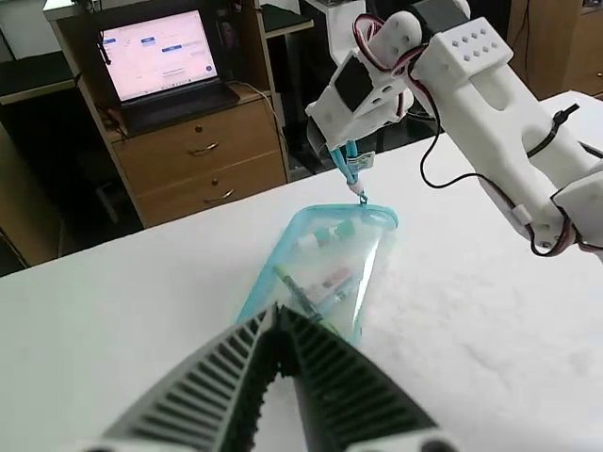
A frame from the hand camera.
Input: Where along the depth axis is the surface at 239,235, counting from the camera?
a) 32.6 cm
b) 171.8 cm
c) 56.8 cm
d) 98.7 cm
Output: c) 56.8 cm
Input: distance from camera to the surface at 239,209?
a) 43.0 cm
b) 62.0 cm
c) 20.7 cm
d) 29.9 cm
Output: b) 62.0 cm
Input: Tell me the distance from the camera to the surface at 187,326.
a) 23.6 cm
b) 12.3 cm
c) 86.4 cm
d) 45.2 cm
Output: d) 45.2 cm
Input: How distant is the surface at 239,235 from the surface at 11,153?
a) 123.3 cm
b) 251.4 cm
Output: a) 123.3 cm
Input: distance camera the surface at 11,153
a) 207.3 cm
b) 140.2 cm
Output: b) 140.2 cm
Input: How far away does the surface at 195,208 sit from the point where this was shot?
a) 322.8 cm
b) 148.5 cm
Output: b) 148.5 cm
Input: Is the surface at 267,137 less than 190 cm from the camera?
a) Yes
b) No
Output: a) Yes
